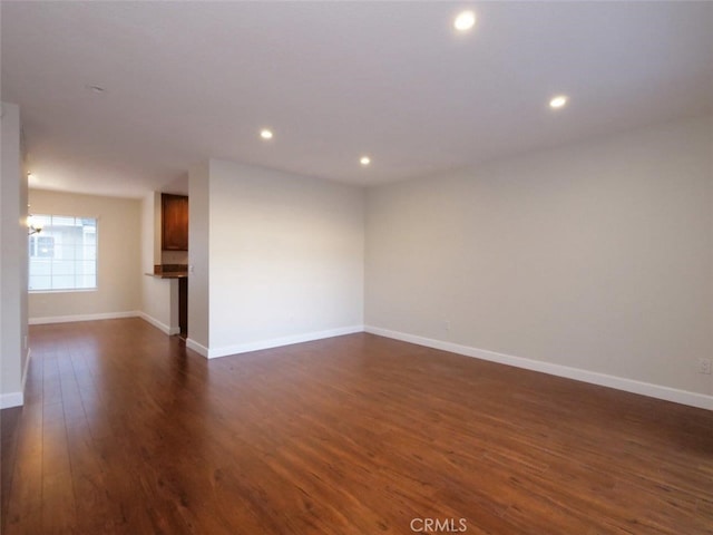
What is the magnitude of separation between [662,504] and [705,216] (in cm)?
247

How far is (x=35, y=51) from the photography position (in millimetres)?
2150

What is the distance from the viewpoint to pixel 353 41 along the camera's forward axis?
2.03 metres

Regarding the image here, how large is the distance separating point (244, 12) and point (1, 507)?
109 inches

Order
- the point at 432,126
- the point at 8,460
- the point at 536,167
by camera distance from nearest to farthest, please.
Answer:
the point at 8,460 < the point at 432,126 < the point at 536,167

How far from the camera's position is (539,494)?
6.26ft

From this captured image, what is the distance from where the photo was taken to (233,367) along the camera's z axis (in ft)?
13.4

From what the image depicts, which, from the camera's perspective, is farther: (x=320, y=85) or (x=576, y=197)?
(x=576, y=197)

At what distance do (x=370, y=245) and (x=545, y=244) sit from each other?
288 centimetres

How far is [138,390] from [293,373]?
148cm

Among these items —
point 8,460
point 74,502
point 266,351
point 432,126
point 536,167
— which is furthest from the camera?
point 266,351

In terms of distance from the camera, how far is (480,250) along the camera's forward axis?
4562 millimetres

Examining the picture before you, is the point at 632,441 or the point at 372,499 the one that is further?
the point at 632,441

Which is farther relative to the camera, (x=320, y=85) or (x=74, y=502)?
(x=320, y=85)

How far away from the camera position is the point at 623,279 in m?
3.43

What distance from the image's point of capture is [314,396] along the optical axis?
3258 millimetres

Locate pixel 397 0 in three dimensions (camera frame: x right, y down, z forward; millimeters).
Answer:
(197, -1294, 1708)

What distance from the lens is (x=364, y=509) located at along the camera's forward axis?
1.78 m

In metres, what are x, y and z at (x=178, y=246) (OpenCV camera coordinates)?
(-3.47, -0.40, 6.88)

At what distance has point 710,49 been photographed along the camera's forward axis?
2111mm

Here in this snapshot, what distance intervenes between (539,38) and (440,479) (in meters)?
2.58

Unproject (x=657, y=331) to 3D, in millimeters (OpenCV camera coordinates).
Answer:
(2777, 590, 3244)

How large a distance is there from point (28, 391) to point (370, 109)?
4.09m
